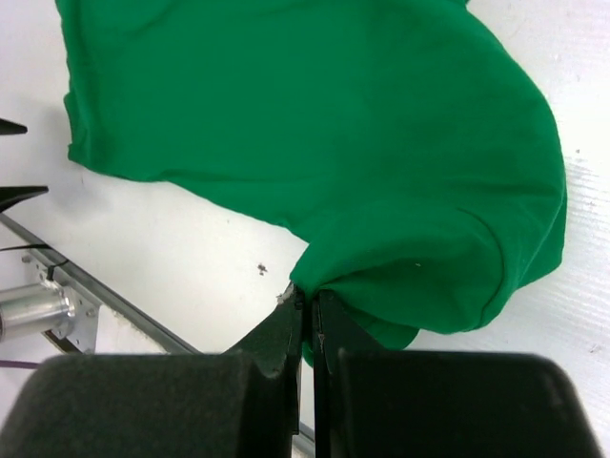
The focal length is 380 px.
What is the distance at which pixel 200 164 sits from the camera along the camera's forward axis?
0.339 metres

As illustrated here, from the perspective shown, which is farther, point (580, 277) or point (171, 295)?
point (171, 295)

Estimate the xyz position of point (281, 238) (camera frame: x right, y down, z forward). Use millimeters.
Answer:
(-23, 5, 306)

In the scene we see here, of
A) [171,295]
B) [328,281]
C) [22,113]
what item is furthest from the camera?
[22,113]

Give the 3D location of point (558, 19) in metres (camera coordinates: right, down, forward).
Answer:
(0.129, -0.110, 0.193)

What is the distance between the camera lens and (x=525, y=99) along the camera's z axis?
19.9 cm

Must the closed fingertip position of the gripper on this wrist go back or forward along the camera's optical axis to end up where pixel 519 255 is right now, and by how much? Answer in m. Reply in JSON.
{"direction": "forward", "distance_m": 0.030}

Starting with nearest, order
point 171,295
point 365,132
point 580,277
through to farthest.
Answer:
1. point 580,277
2. point 365,132
3. point 171,295

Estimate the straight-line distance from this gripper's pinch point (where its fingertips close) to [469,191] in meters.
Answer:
0.123

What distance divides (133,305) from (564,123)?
439 mm

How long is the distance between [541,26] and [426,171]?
9.5cm

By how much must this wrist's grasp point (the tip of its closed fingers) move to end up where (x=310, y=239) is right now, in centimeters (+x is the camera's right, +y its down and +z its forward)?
(0.2, -1.8, 13.5)

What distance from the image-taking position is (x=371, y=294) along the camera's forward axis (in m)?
0.153

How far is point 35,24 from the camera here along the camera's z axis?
480 millimetres

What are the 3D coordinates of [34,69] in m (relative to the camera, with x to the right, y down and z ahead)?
(-0.367, -0.216, 0.495)

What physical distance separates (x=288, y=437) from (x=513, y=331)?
0.204 meters

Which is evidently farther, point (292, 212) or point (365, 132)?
point (292, 212)

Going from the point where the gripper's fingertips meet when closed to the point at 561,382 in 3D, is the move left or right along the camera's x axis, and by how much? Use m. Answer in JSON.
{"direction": "right", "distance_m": 0.025}

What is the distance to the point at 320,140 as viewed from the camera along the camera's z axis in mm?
272

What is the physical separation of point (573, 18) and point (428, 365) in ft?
0.765

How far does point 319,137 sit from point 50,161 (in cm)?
42.6

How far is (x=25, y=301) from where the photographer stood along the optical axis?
0.459m

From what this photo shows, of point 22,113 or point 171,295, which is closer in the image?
point 171,295

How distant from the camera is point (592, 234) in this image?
0.641ft

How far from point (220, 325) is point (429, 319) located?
233mm

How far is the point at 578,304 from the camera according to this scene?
202mm

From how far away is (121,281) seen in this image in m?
0.441
